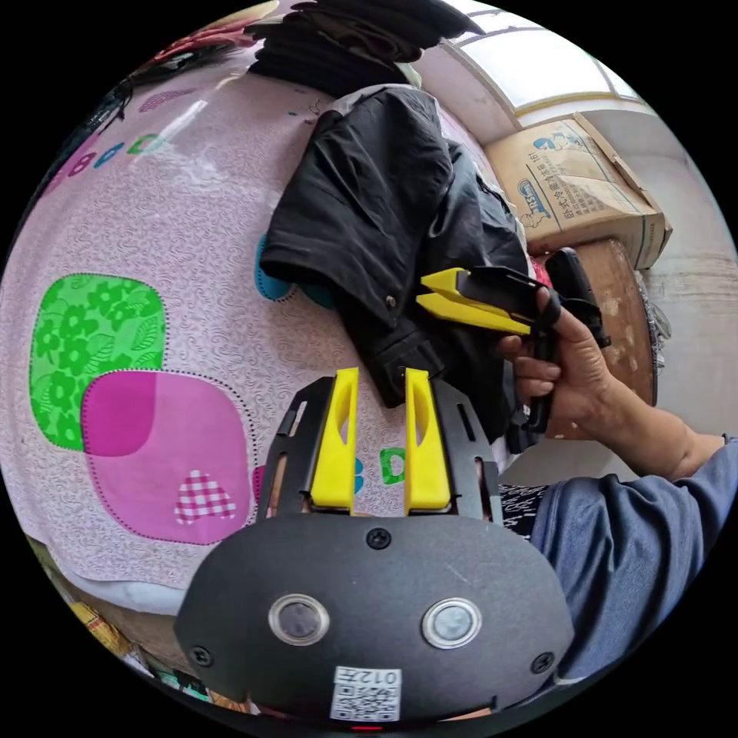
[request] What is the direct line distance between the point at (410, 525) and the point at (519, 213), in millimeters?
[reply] 1537 mm
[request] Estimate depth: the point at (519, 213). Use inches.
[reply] 34.0 in
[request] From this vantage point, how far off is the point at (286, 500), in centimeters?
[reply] 6.0 cm
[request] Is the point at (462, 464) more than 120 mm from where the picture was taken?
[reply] no
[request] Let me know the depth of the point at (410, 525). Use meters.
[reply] 0.049 m
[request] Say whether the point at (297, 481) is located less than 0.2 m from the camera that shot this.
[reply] yes
